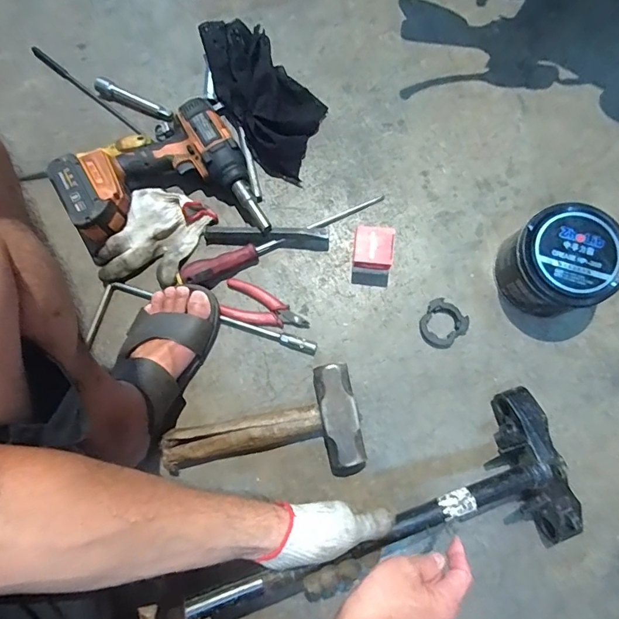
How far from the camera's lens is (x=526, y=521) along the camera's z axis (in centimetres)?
56.5

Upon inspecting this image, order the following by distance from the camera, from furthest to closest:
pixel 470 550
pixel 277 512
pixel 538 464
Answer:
pixel 470 550 → pixel 538 464 → pixel 277 512

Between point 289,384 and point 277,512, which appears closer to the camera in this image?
point 277,512

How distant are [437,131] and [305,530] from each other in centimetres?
56.9

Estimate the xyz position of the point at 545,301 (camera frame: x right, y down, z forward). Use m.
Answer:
(0.294, -0.011, 0.555)

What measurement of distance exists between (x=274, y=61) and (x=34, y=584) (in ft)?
2.17

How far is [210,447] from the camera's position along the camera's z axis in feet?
1.84

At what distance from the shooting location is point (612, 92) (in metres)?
0.68

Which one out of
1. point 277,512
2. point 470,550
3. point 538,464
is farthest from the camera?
point 470,550

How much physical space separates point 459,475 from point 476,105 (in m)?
0.54

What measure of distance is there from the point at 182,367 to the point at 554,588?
533 mm

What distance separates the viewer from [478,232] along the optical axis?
63.6cm

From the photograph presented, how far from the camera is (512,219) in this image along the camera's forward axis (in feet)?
2.10

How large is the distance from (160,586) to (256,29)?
729 millimetres

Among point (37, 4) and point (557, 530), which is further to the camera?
point (37, 4)

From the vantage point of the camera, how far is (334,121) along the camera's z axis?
2.222 ft

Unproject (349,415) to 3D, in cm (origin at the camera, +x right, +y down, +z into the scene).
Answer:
(4.9, 12.9, 54.6)

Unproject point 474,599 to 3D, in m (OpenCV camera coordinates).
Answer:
(0.204, 0.359, 0.552)

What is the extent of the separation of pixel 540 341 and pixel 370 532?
35.2 centimetres

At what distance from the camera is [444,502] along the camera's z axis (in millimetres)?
480

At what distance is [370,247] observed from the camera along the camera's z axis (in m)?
0.58

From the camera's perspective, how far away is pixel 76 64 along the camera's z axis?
27.67 inches

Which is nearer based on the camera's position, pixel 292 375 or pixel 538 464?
pixel 538 464
